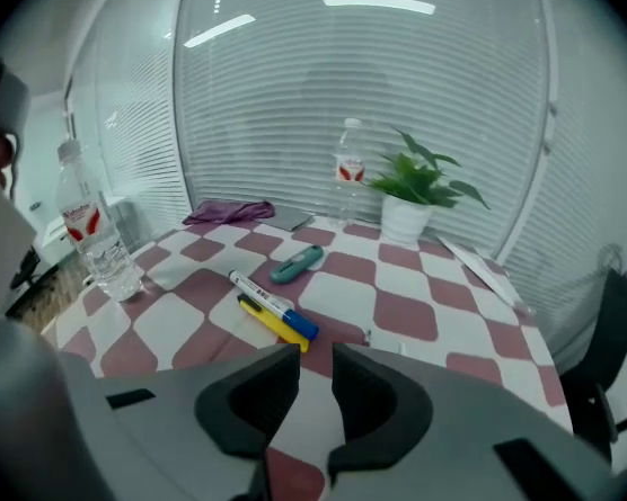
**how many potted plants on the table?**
Just one

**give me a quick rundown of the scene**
A gripper is facing a table with a checkered cover, with a few hand tools and a marker lying in the middle. Toward the back and sides there are water bottles, a potted plant and a folded purple cloth. Behind the table are glass panels with white blinds.

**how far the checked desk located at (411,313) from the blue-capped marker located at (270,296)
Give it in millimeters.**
179

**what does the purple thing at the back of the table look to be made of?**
Fabric

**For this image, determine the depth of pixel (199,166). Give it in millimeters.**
537

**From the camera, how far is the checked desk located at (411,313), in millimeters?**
192

